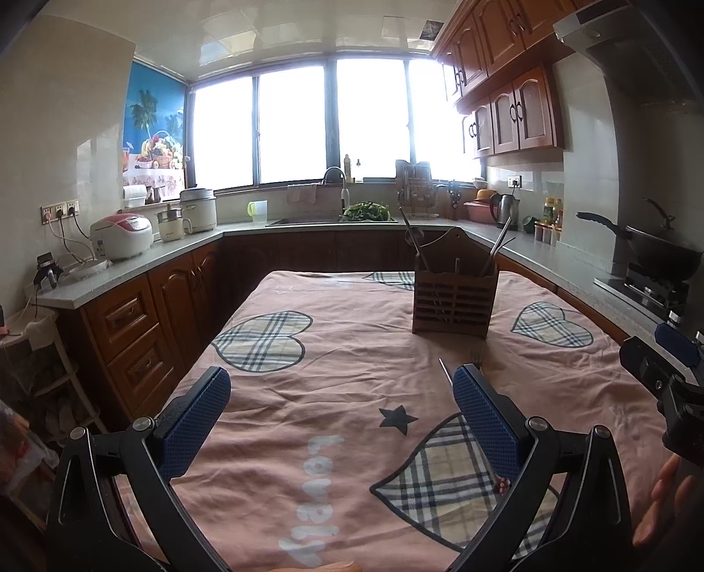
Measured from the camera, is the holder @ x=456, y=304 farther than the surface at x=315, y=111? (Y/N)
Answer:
N
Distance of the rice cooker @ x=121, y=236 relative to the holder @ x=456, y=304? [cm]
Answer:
Just about 129.3 cm.
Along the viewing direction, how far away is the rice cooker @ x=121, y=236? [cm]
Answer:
Close to 91.3 cm.
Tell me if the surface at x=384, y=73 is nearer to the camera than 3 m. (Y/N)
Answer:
Y
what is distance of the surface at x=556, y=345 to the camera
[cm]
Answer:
I'd say 37.0 cm.
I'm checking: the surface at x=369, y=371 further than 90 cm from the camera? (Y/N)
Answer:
N
